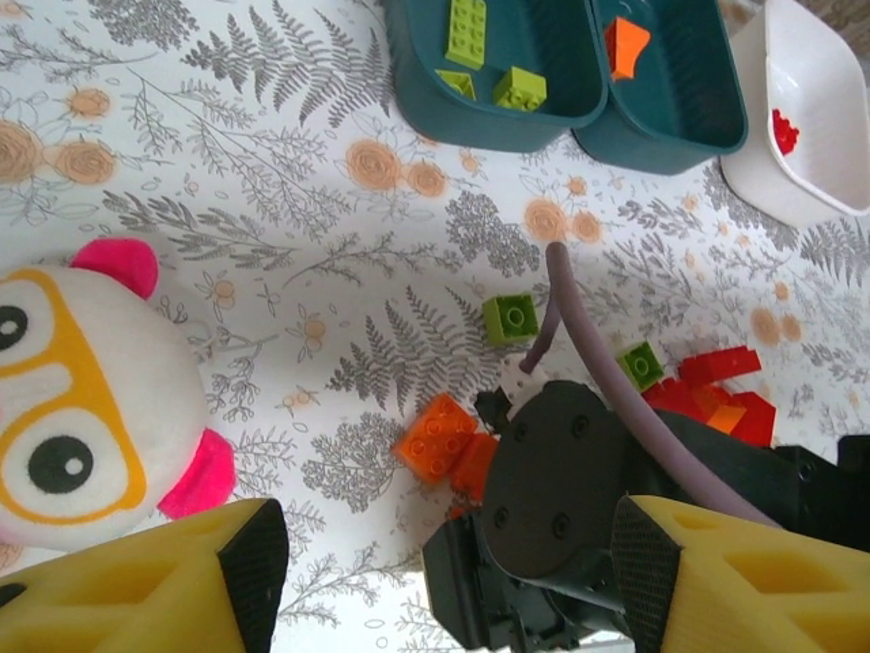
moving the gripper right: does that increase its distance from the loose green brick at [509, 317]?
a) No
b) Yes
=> a
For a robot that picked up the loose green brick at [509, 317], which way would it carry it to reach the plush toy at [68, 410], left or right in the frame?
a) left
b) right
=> a
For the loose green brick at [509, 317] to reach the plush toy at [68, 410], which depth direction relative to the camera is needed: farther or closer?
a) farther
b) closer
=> b
